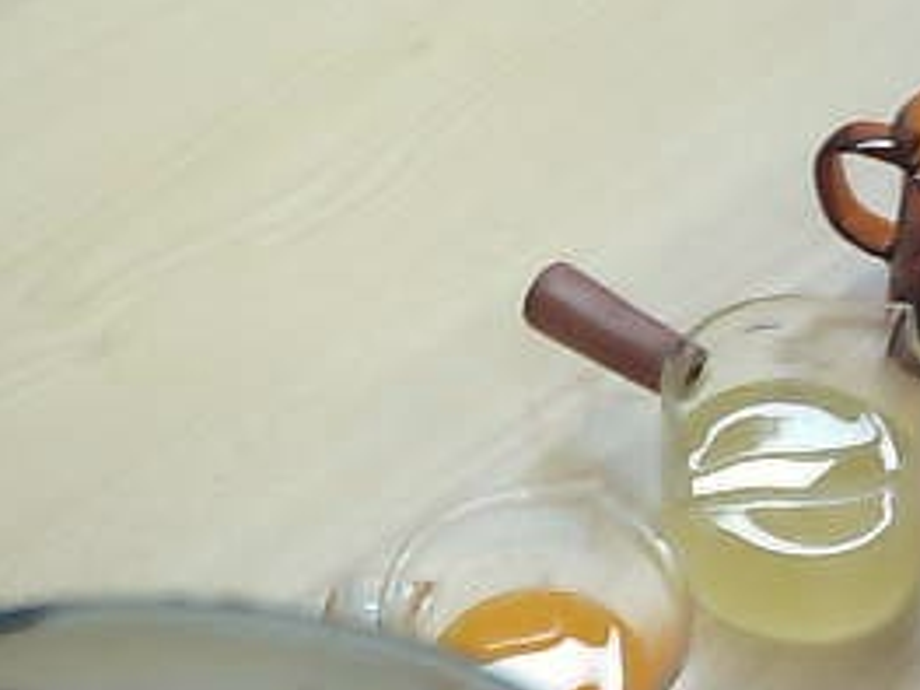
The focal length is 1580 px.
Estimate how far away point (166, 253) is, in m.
0.487
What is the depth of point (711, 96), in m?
0.513
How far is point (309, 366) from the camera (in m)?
0.445
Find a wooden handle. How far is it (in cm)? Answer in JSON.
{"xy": [606, 323], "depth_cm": 38.1}
